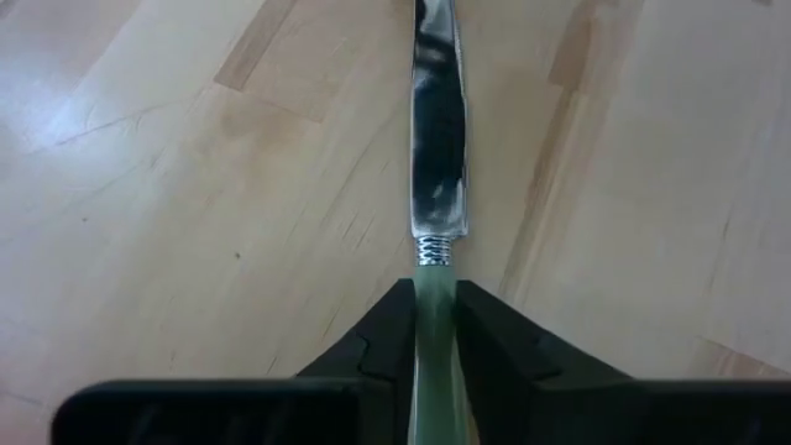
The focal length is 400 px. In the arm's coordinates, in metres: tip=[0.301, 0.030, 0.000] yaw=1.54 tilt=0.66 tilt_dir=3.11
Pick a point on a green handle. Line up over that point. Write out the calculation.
Green handle: pixel (434, 308)
Where the gripper would land: (436, 296)
Error right in the picture ~ -0.001 m
Error up in the picture ~ -0.003 m
Picture right, in the arm's axes = (cos(yaw), sin(yaw)) = (cos(1.54), sin(1.54)) = (0.031, 1.000)
Picture up, in the arm's axes = (-sin(yaw), cos(yaw)) = (-1.000, 0.031)
Move = error right * picture right + error up * picture up = -0.001 * (0.031, 1.000) + (-0.003) * (-1.000, 0.031) = (0.003, -0.001) m
New position = tip + move = (0.301, 0.030) + (0.003, -0.001) = (0.304, 0.029) m
Length of the move = sqrt(0.003**2 + (-0.001)**2) = 0.003 m
Lined up already (within 0.02 m)? 0.003 < 0.02, so yes
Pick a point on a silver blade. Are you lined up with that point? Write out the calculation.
Silver blade: pixel (440, 186)
Where the gripper would land: (436, 296)
Error right in the picture ~ 0.002 m
Error up in the picture ~ 0.032 m
Picture right, in the arm's axes = (cos(yaw), sin(yaw)) = (cos(1.54), sin(1.54)) = (0.031, 1.000)
Picture up, in the arm's axes = (-sin(yaw), cos(yaw)) = (-1.000, 0.031)
Move = error right * picture right + error up * picture up = 0.002 * (0.031, 1.000) + 0.032 * (-1.000, 0.031) = (-0.032, 0.003) m
New position = tip + move = (0.301, 0.030) + (-0.032, 0.003) = (0.269, 0.033) m
Length of the move = sqrt((-0.032)**2 + 0.003**2) = 0.032 m
Lined up (within 0.02 m)? 0.032 >= 0.02, so no
